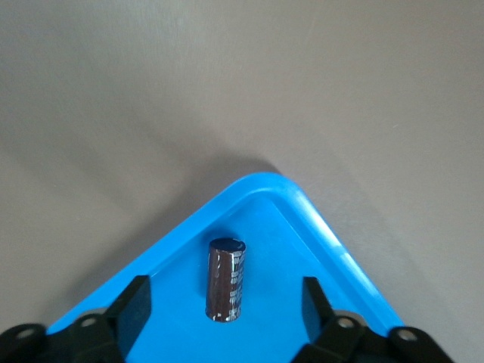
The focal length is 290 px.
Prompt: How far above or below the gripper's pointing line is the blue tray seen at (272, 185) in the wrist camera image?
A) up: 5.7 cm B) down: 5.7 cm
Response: A

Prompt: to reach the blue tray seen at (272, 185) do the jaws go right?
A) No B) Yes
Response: B

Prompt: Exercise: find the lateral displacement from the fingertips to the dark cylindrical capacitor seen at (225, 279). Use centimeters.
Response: Left: 0.4 cm

